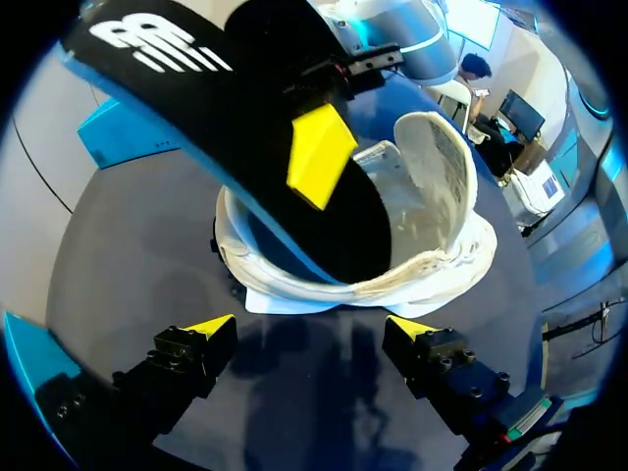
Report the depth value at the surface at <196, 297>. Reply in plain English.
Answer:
It's roughly 7in from the lens.
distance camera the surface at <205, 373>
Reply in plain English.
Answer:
Its depth is about 3in.
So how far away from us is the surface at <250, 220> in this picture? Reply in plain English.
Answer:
4in from the camera.
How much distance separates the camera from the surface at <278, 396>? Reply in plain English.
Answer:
The camera is 6in from the surface at <278, 396>.
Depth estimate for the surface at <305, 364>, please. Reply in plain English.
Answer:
Close to 6in.
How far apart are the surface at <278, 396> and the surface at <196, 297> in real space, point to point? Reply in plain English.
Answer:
That's roughly 5in.
